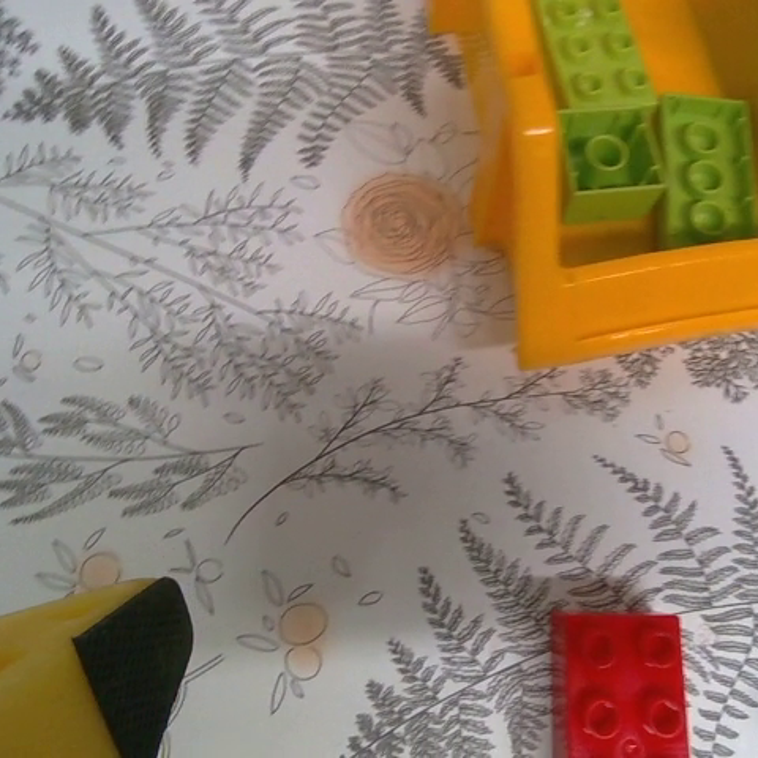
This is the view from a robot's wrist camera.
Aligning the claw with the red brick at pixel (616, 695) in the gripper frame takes 35mm right and 69mm down.
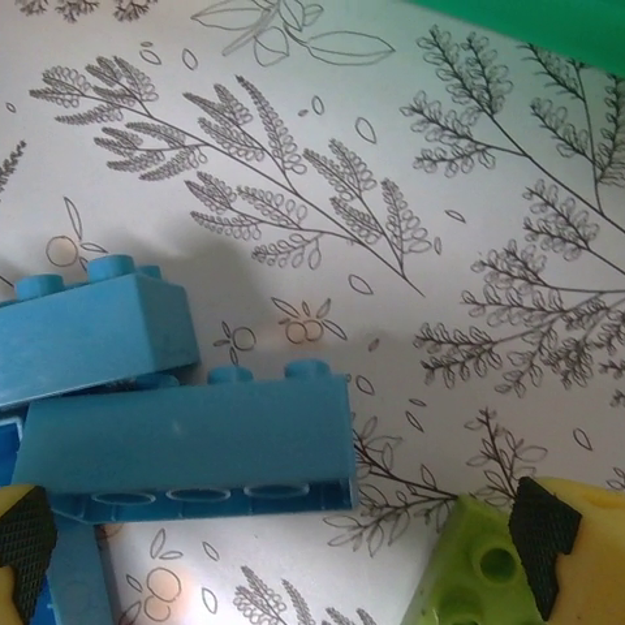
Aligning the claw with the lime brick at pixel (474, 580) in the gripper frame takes 41mm right and 24mm down.
